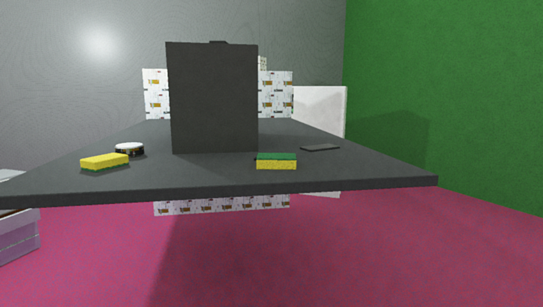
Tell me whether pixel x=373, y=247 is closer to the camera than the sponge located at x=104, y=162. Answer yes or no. No
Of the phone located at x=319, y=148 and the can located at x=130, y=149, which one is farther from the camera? The phone
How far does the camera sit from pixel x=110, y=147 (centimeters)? 109.4 centimeters
